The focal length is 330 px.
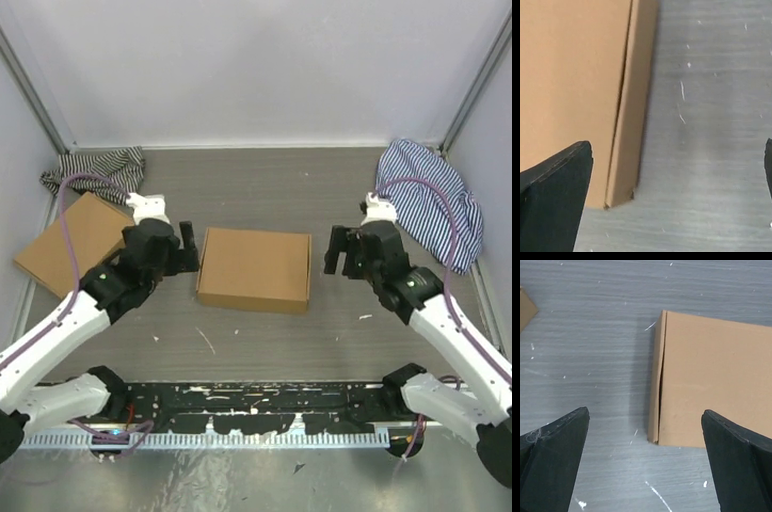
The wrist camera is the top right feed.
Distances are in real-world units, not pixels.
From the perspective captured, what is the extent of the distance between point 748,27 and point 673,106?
10.0cm

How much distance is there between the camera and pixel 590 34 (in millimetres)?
264

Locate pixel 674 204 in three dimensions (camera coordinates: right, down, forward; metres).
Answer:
(0.027, 0.073, 0.309)

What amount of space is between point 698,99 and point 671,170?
0.07m

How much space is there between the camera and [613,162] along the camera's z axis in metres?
0.26

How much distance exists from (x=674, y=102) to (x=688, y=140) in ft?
0.13

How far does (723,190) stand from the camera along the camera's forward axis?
0.30 m

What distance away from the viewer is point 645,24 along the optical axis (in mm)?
275

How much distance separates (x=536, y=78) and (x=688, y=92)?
13.3cm

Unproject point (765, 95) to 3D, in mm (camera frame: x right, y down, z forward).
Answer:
(108, -27, 284)

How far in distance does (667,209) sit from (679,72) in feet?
0.42

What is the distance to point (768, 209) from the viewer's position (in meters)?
0.28

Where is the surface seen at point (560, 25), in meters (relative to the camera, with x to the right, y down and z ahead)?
(-0.069, -0.082, 0.271)

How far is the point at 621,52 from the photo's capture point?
0.844ft

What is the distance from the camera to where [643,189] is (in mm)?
318

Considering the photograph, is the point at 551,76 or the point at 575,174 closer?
the point at 575,174

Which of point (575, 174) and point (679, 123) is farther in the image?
point (679, 123)

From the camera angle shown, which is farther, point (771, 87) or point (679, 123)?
point (679, 123)

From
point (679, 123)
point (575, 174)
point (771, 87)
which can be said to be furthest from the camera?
point (679, 123)

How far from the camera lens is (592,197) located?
0.26 m

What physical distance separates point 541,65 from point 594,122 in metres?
0.07

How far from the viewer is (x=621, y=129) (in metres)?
0.26

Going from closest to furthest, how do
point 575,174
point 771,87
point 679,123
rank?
point 575,174
point 771,87
point 679,123
